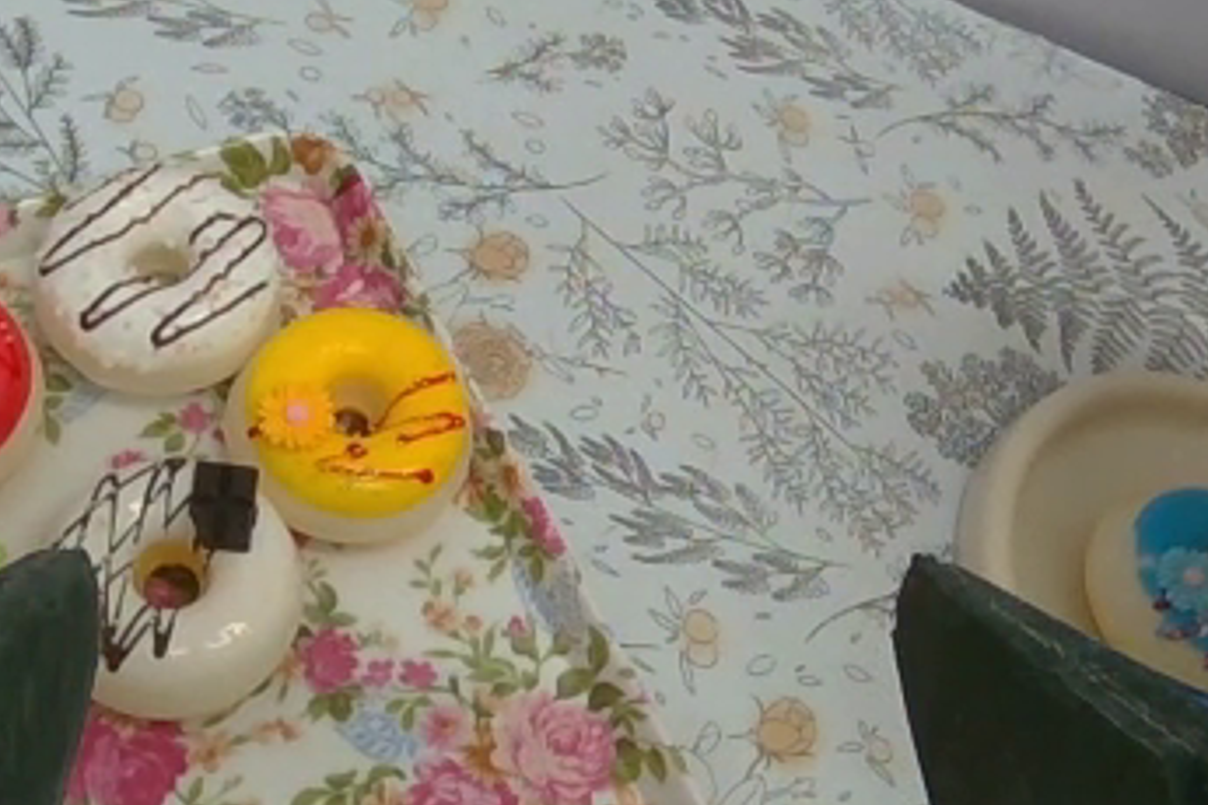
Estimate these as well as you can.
If the robot grabbed at the view's centre and missed the white donut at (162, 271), on which side of the white donut did that attempt land, right or left?
Answer:
Right.
The white donut would linger in the frame longest under a pan in which direction, right or left?
Answer:
Left.
